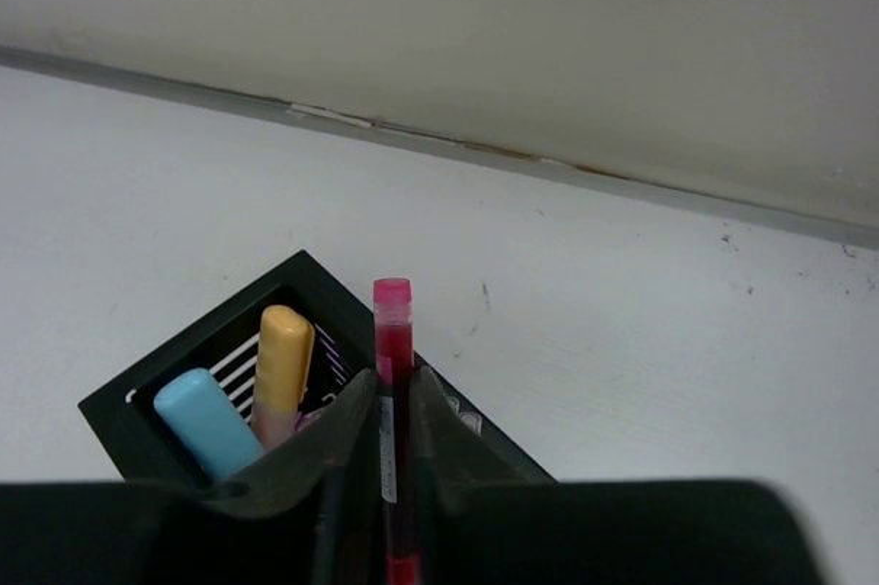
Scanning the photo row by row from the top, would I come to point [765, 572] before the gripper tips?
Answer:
No.
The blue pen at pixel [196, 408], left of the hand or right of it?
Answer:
My answer: left.
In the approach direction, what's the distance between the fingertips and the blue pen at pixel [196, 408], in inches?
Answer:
Roughly 1.1 in ahead of the tips.
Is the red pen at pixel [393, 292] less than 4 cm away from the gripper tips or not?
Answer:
Yes
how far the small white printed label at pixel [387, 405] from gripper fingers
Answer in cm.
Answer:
1.1 cm, roughly.
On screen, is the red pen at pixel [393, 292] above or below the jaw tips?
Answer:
The red pen at pixel [393, 292] appears above the jaw tips in the picture.
